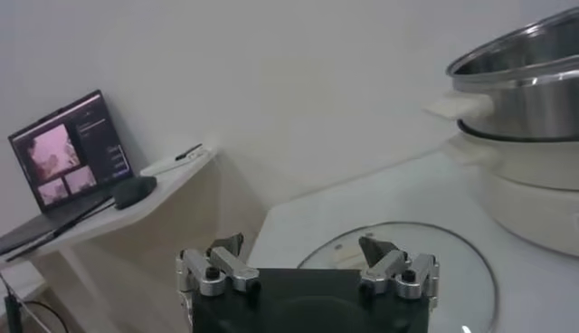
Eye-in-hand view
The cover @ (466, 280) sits 36.0 centimetres from the camera.
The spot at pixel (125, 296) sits 102.8 centimetres from the camera.
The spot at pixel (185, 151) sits 79.9 centimetres from the camera.
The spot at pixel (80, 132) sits 80.5 centimetres from the camera.
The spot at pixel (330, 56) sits 66.4 centimetres from the camera.
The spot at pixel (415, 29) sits 62.1 centimetres from the camera.
